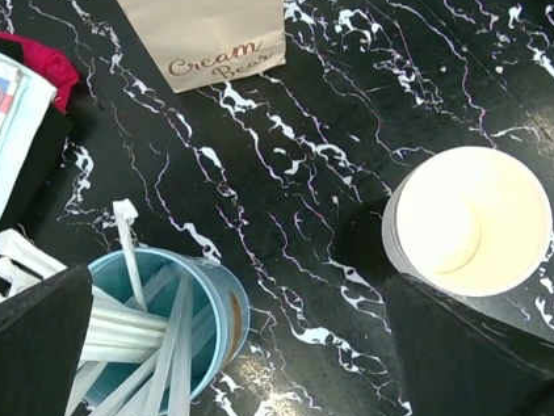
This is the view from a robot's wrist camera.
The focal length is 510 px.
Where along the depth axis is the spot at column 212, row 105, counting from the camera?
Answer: 48.9 centimetres
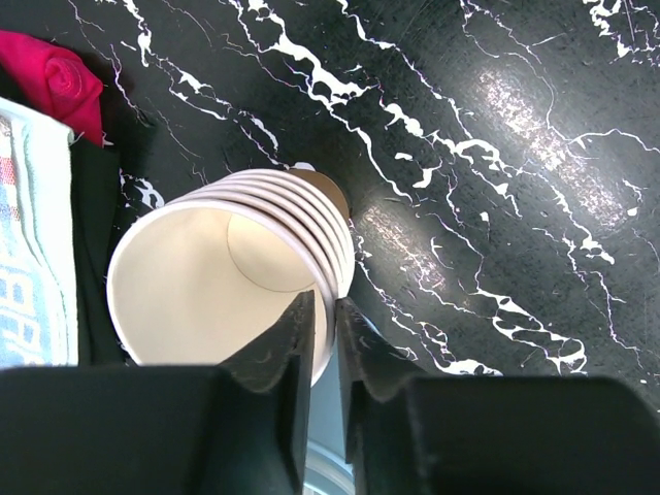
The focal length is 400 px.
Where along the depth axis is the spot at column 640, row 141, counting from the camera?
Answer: 24.1 centimetres
